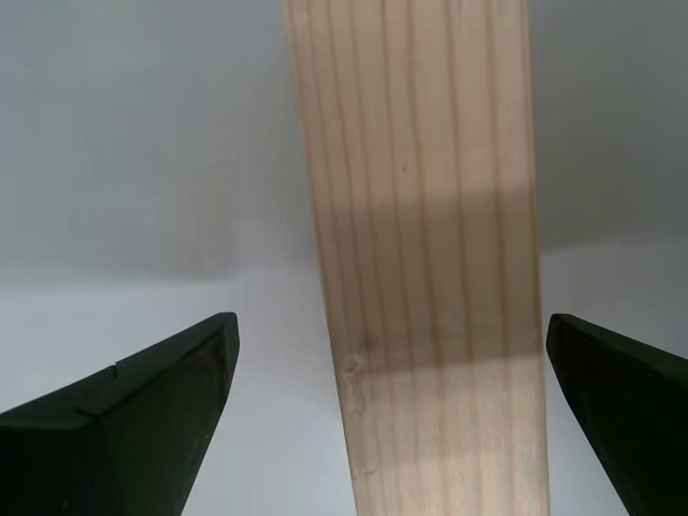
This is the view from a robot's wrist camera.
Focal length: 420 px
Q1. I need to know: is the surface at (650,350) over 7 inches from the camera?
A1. No.

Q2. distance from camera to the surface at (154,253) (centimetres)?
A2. 12.8 centimetres.

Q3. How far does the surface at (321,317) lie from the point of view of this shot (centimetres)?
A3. 13.4 centimetres.

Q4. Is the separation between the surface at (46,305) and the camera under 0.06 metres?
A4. No.

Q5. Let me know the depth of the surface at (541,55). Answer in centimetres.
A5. 12.6 centimetres.

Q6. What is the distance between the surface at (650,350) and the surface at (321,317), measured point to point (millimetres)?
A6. 86 millimetres.

